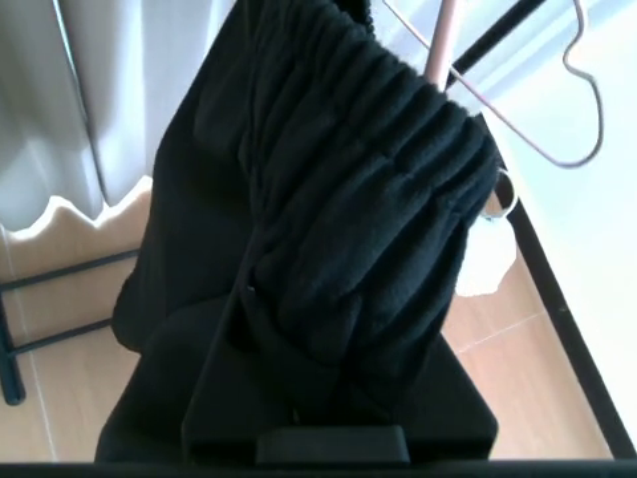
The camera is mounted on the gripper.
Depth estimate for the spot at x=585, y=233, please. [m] 1.565 meters.
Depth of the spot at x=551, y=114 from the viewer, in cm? About 157.6 centimeters.
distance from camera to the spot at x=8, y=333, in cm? That's 104.6 centimeters.
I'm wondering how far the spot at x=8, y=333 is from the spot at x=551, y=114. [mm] I'd say 1819 millimeters.
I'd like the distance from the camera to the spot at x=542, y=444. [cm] That's 155.6 centimeters.
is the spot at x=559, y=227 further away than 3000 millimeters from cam No.
